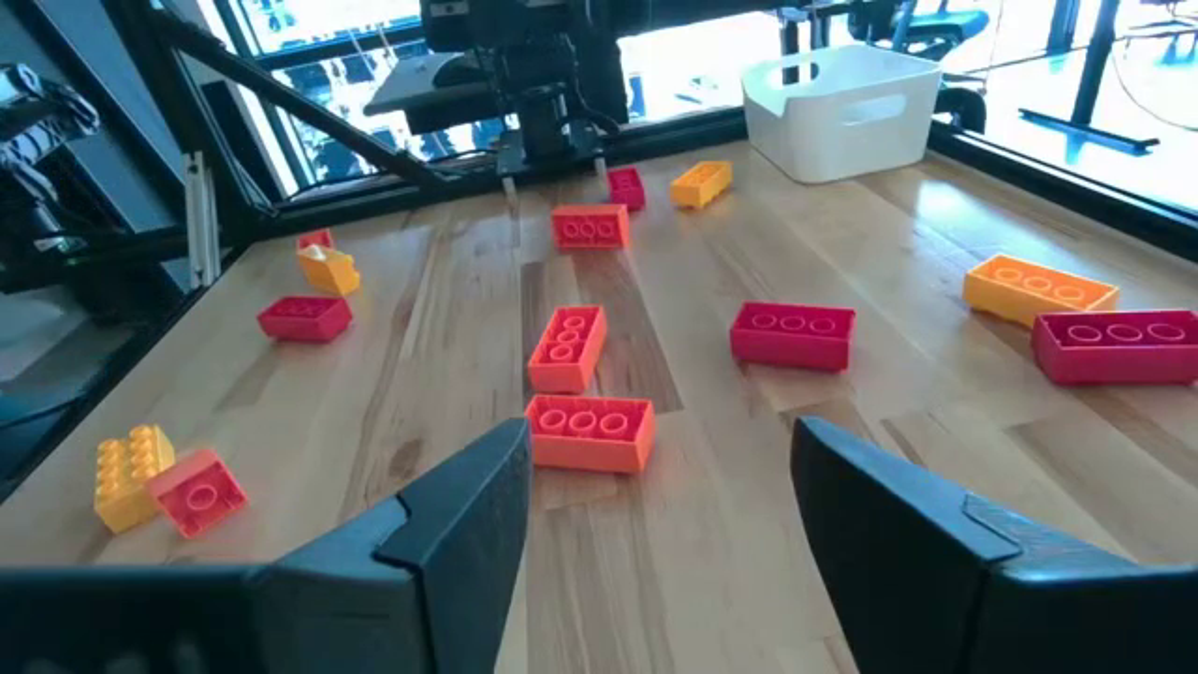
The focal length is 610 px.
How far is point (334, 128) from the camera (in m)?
0.655
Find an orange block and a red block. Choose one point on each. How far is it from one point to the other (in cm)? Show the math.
Orange block: pixel (1017, 289), depth ≈ 33.3 cm
Red block: pixel (1109, 347), depth ≈ 28.0 cm
Gap in the image plane ≈ 3.2 cm
Depth gap = 33.3 - 28.0 = 5.3 cm
Distance = sqrt(gap in the image plane^2 + depth gap^2) = sqrt(3.2^2 + 5.3^2) = 6.2 cm
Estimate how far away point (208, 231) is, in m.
0.634
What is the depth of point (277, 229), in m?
0.702
